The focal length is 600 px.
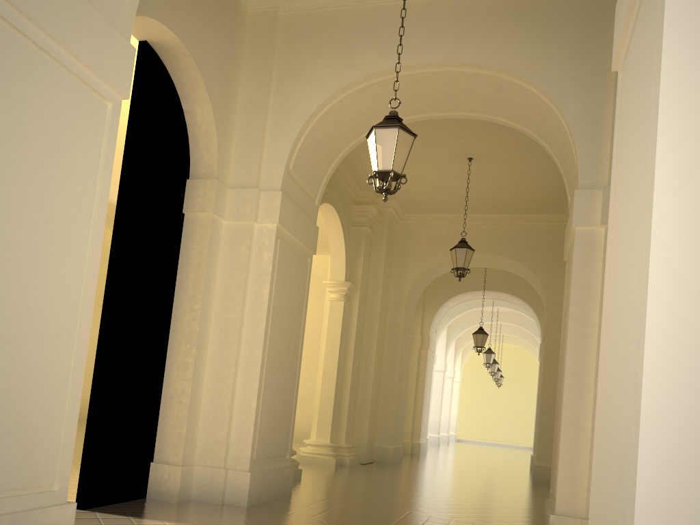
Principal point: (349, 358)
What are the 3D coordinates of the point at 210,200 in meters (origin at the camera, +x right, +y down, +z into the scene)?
(-1.73, -1.96, 7.46)

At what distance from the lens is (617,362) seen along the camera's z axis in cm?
282

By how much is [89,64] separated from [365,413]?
1129 centimetres

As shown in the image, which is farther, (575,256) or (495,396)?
(495,396)

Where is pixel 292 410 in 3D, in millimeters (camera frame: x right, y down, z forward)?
(-832, 765, 8724)

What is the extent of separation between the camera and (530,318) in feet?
80.2

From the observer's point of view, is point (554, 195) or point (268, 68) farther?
point (554, 195)

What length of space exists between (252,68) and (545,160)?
257 inches

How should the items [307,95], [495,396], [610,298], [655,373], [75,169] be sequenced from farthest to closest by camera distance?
[495,396] > [307,95] > [75,169] > [610,298] > [655,373]

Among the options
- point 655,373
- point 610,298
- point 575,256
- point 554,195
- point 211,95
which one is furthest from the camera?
point 554,195

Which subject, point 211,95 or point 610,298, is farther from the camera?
point 211,95

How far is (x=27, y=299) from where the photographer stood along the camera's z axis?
396cm

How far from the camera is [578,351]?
6.51 m

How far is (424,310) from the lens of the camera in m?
20.3

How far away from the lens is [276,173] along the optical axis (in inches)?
305

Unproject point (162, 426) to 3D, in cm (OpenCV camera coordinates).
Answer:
(-231, 84, 736)

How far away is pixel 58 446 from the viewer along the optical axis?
14.2 ft

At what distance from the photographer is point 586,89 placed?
22.3 ft

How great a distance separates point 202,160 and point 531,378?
3589 cm

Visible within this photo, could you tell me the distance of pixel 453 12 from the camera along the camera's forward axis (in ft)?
24.0

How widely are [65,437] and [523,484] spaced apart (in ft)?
37.3

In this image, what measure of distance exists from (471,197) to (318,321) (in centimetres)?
845

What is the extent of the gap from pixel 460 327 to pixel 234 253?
22.3m
